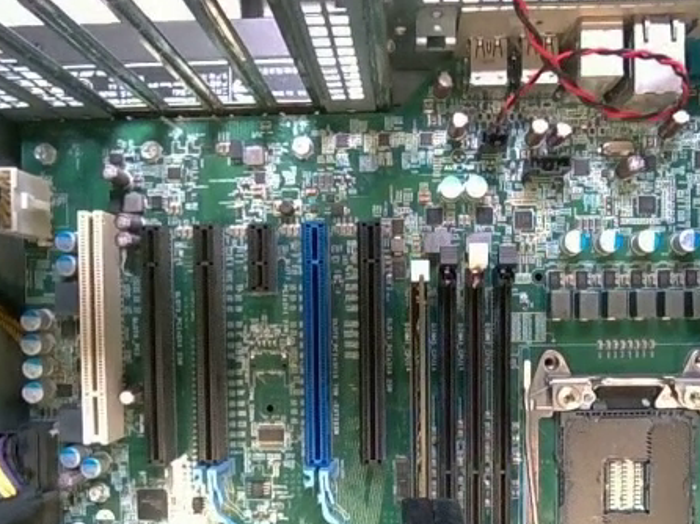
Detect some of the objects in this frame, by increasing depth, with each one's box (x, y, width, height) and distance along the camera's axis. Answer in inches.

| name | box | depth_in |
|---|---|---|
| cylindrical capacitor | [658, 110, 33, 30] | 8.5 |
| cylindrical capacitor | [615, 154, 32, 25] | 8.6 |
| cylindrical capacitor | [447, 111, 22, 32] | 8.7 |
| white PCI slot | [77, 212, 49, 232] | 8.7 |
| cylindrical capacitor | [631, 229, 28, 27] | 8.8 |
| cylindrical capacitor | [593, 229, 29, 27] | 8.8 |
| cylindrical capacitor | [560, 229, 27, 28] | 8.8 |
| black expansion slot | [193, 224, 35, 240] | 8.9 |
| black RAM slot | [246, 223, 30, 70] | 8.9 |
| black RAM slot | [141, 226, 38, 238] | 8.9 |
| cylindrical capacitor | [53, 231, 24, 23] | 9.0 |
| black RAM slot | [358, 220, 28, 244] | 9.0 |
| cylindrical capacitor | [53, 254, 24, 24] | 9.0 |
| blue expansion slot | [301, 220, 32, 249] | 9.0 |
| cylindrical capacitor | [19, 309, 36, 24] | 9.0 |
| cylindrical capacitor | [19, 333, 36, 23] | 9.0 |

